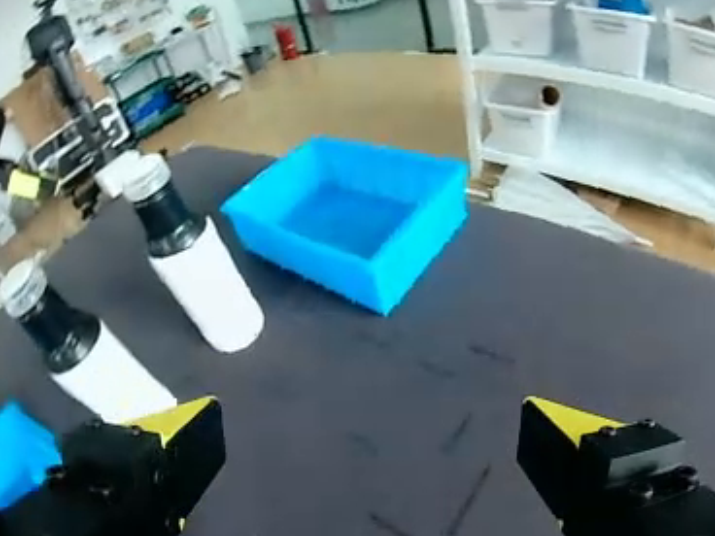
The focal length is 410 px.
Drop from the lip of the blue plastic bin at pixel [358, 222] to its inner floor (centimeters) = 7
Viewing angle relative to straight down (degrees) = 47
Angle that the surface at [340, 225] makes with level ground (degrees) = 1
